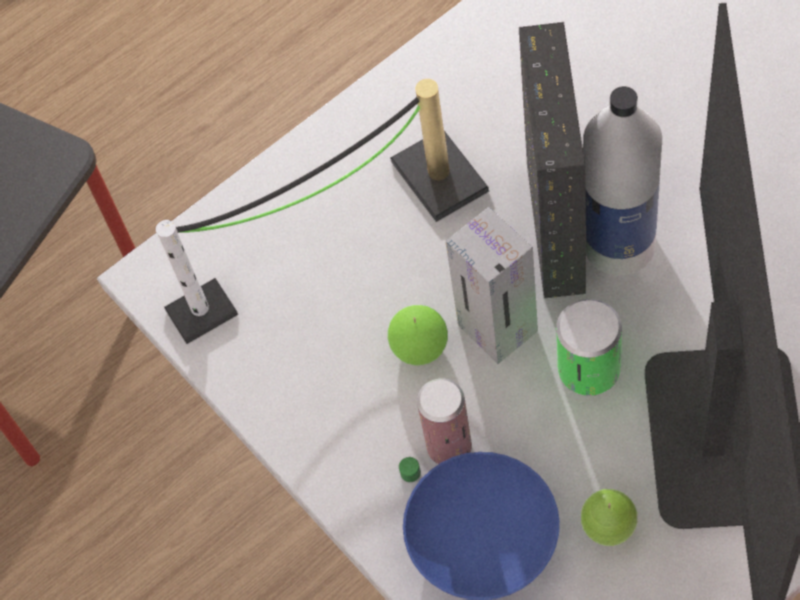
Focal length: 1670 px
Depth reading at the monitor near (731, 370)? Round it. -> 1.7 meters
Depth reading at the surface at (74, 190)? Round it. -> 2.7 meters
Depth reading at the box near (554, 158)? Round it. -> 1.8 meters
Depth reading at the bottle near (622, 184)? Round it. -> 1.9 meters
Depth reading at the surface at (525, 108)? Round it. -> 1.9 meters
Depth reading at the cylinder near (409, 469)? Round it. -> 1.9 meters
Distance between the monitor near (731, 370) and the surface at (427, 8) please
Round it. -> 1.8 meters
